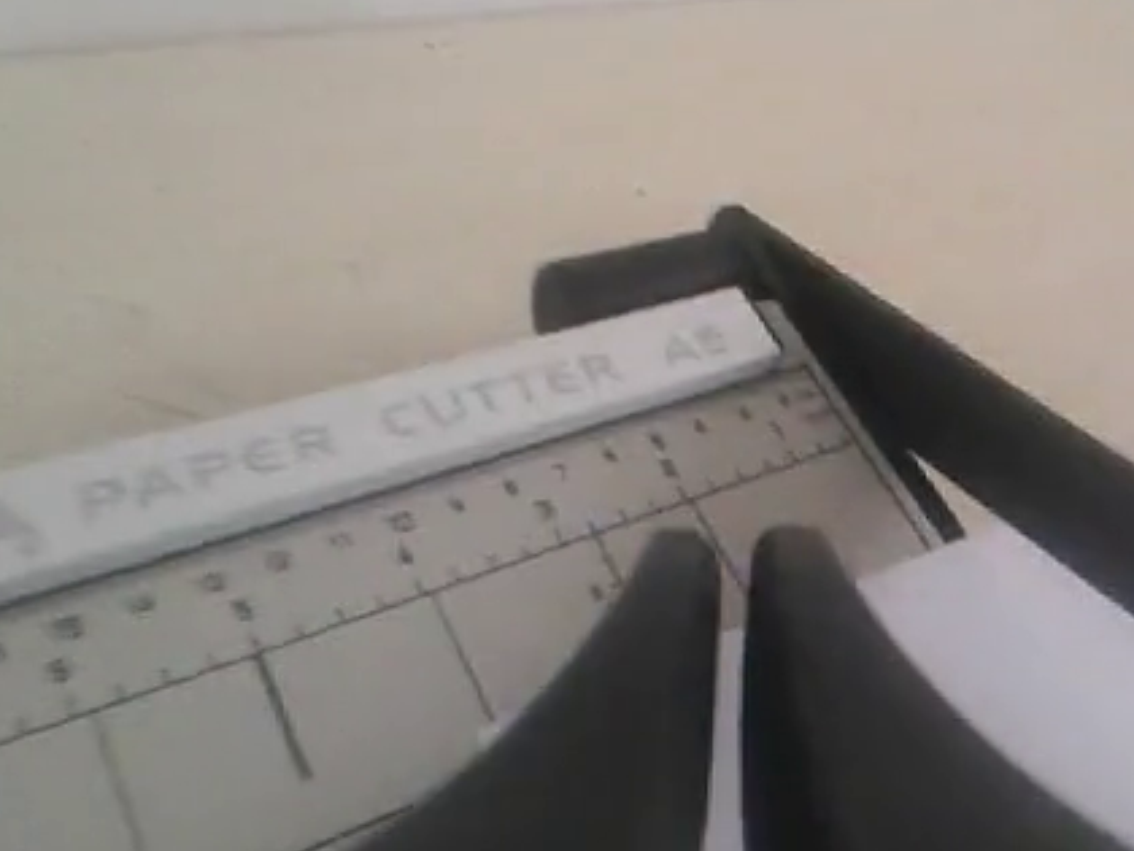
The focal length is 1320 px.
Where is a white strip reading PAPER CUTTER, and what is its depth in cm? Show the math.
Pixel: (330, 452)
Edges: (315, 396), (342, 503)
Apparent size = sqrt((342 - 315)^2 + (503 - 396)^2) = 110 px
True size: about 1.8 cm
Depth = focal length * true size / apparent size = 1320 * 1.8 / 110 = 21.6 cm
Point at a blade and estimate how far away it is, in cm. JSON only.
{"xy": [1111, 522], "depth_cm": 22.2}
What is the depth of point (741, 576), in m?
0.105
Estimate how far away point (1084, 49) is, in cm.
45.2
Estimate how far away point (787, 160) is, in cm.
36.8
